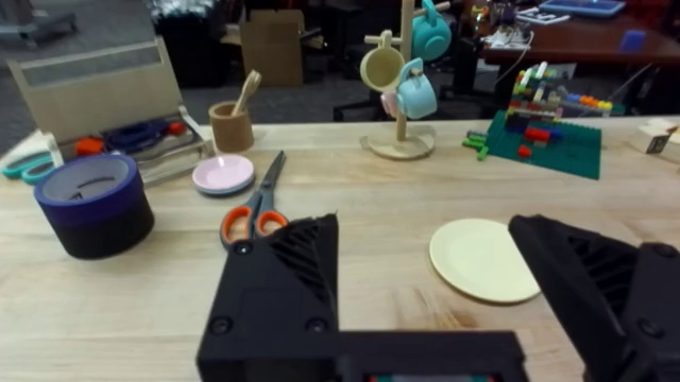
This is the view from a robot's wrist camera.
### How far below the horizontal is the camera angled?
36°

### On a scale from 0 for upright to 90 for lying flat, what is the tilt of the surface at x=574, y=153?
89°

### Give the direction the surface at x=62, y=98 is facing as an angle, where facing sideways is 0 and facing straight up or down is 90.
6°

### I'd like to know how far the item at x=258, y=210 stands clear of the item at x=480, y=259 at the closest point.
0.162 m

